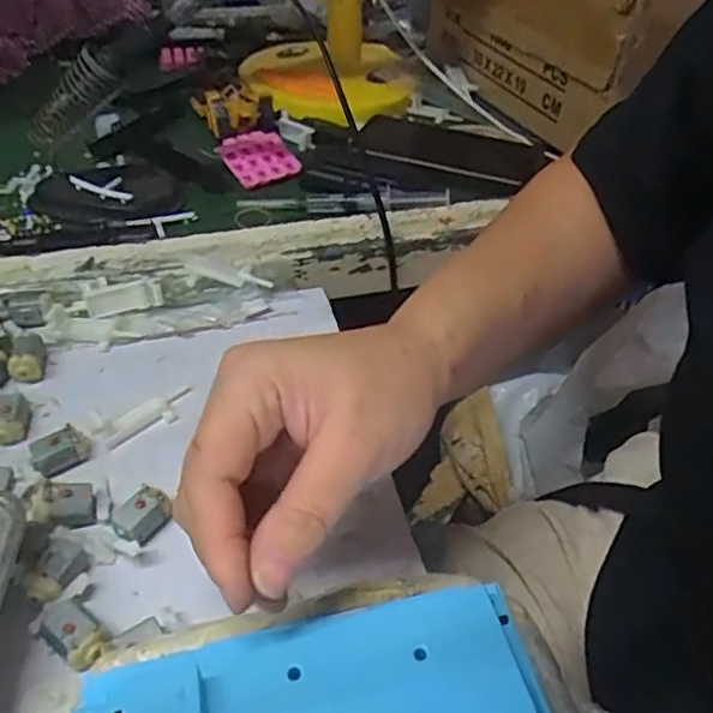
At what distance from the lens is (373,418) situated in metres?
0.242

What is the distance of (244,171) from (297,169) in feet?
0.161

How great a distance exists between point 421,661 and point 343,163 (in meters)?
0.447

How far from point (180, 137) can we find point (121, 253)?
21.2 centimetres

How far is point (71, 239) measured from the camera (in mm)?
508

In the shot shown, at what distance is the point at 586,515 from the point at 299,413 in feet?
0.841

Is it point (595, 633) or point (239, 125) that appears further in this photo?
point (239, 125)

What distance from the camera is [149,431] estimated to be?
387mm

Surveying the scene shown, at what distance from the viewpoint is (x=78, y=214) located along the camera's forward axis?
21.03 inches

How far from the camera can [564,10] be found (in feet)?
2.054

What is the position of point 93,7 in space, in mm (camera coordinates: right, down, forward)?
(-328, -433, 839)

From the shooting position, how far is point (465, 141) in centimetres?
65.5

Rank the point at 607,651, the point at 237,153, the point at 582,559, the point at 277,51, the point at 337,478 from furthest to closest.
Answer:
the point at 277,51, the point at 237,153, the point at 582,559, the point at 607,651, the point at 337,478

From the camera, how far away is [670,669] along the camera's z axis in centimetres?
30.6

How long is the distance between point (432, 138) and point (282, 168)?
154 millimetres

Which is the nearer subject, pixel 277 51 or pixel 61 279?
pixel 61 279

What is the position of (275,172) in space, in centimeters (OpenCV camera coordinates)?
(-7.2, -16.4, 60.2)

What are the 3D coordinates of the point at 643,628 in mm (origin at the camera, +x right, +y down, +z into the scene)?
(135, 128, 318)

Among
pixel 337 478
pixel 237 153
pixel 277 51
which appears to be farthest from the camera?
pixel 277 51

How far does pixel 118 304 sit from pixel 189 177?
0.188m

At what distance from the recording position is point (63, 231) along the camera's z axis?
52.2 centimetres

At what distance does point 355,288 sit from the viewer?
0.535m

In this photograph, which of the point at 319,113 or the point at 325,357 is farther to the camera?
the point at 319,113
